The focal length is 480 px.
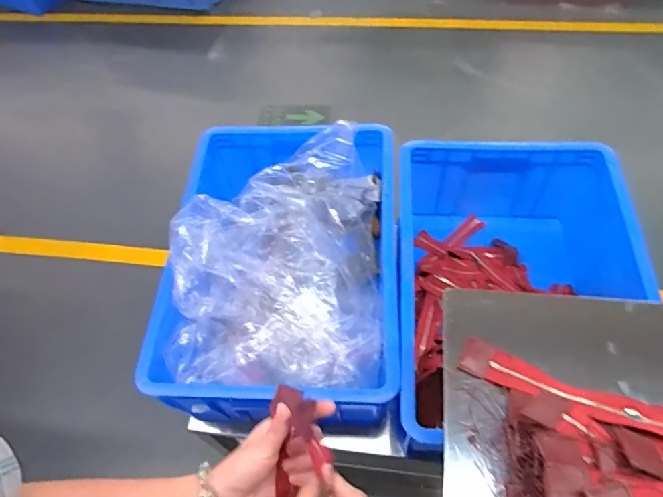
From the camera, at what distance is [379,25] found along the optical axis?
2.238 meters

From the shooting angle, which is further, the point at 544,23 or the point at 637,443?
the point at 544,23

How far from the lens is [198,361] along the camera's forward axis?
741 mm

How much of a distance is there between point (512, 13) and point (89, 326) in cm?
234.6

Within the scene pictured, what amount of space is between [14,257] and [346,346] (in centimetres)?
153.2

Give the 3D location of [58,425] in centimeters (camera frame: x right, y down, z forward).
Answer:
(-95.7, 62.0, 165.4)

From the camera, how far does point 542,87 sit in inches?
85.26

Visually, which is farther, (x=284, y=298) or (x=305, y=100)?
(x=305, y=100)

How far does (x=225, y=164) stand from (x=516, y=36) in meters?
1.918

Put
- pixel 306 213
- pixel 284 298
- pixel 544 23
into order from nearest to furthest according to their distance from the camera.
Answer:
pixel 284 298
pixel 306 213
pixel 544 23

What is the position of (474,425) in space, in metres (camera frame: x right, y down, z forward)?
(0.128, 0.158, 0.427)

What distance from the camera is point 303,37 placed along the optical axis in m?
2.267

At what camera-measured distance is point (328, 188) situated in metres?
0.966

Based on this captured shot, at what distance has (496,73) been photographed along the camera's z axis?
2247mm

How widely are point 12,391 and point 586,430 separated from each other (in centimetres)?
183.4

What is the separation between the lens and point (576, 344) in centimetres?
45.4

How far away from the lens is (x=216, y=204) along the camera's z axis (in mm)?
789

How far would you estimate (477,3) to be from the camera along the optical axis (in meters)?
2.385

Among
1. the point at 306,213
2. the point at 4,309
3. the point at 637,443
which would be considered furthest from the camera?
the point at 4,309

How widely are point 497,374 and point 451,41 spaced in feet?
7.152

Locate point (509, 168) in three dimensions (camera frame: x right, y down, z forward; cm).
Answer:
(33.6, -15.0, 90.5)

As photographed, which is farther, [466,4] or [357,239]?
[466,4]

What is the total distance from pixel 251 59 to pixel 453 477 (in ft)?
7.199
